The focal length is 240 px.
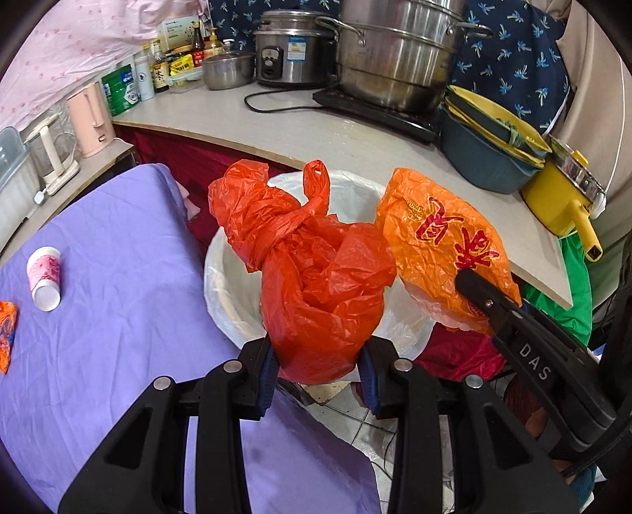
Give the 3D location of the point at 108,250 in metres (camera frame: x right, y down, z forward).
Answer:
(-0.307, -0.009, 0.260)

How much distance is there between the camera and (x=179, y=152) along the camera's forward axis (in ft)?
1.892

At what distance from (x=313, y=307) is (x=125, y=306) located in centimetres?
26.8

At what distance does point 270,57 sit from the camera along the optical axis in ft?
1.600

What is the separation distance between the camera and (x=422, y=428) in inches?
1.81

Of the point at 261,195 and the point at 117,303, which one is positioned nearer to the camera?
the point at 261,195

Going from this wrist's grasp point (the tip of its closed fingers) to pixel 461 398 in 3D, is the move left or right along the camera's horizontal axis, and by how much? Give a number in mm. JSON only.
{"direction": "right", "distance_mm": 46}

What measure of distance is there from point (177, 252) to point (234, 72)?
0.633 metres

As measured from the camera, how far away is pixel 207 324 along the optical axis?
0.229 metres

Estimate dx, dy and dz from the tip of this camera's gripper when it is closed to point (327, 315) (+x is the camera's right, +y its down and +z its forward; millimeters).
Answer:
(4, -15, -50)

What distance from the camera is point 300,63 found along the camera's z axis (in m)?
0.510

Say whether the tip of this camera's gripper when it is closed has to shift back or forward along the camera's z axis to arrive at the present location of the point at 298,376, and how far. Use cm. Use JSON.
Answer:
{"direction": "back", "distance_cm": 3.0}

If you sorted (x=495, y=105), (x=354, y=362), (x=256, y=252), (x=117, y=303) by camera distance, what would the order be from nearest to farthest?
(x=354, y=362), (x=256, y=252), (x=117, y=303), (x=495, y=105)

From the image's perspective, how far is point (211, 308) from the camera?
216 millimetres

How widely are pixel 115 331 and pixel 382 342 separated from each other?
0.936 ft

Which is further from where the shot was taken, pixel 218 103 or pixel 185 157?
pixel 185 157

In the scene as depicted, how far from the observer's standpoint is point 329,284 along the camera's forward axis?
0.085m

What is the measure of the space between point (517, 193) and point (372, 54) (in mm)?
416

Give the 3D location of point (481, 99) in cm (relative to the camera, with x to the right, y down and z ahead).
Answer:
(35.9, -34.3, 35.6)

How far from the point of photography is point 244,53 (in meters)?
0.534

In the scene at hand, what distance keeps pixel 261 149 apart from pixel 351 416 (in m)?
0.903

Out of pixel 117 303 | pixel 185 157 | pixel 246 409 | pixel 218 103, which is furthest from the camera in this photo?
pixel 185 157

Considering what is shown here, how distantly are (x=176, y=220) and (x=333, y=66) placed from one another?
0.646 metres

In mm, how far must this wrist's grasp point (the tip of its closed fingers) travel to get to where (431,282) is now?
91

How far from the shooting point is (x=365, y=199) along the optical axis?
12.68 inches

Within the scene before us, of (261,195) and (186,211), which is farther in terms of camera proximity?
(186,211)

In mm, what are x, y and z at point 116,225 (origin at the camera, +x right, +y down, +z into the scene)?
(-322, -50, 289)
